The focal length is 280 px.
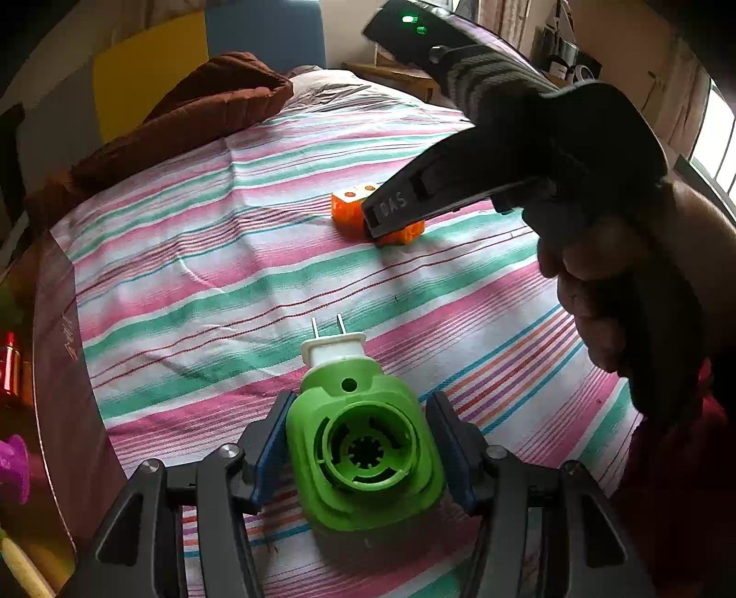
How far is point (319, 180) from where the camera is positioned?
24.8 cm

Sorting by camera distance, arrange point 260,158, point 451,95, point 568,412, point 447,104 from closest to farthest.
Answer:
point 451,95 → point 568,412 → point 260,158 → point 447,104

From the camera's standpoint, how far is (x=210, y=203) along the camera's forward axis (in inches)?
8.70

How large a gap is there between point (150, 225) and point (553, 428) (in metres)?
0.36

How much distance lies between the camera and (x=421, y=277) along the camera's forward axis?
0.18 metres

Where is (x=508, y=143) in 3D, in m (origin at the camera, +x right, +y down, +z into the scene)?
(0.044, -0.054, 0.065)

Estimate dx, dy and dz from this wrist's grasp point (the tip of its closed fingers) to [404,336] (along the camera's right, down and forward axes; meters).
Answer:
(0.024, -0.026, 0.028)

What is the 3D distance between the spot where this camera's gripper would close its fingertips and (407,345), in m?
0.04

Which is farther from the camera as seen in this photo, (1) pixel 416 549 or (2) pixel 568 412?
(2) pixel 568 412

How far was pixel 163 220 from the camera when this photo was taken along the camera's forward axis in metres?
0.21

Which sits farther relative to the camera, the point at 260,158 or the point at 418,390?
the point at 260,158

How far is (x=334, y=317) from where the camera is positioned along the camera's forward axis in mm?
162

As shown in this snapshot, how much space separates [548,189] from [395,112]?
1.489 feet

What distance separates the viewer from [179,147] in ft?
0.91

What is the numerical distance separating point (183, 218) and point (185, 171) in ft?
0.37

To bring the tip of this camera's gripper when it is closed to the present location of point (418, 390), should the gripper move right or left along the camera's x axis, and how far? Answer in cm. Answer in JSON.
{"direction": "right", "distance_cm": 2.9}

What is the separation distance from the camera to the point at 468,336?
16.0cm

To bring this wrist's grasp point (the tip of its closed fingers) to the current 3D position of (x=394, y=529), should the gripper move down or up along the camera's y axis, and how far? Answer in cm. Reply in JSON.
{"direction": "down", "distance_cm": 6.0}

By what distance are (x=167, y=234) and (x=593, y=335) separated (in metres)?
0.30

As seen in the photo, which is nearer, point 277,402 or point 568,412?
point 277,402

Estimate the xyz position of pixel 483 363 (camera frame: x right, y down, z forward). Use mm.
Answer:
(69, 24, 150)

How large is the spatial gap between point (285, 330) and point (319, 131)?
12.25 inches

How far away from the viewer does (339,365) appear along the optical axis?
0.363 feet

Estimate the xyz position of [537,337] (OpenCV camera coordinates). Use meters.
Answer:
(0.117, 0.011, 0.163)

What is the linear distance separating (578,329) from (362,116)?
0.43m

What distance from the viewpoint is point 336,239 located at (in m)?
0.20

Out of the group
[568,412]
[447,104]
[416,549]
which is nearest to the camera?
[416,549]
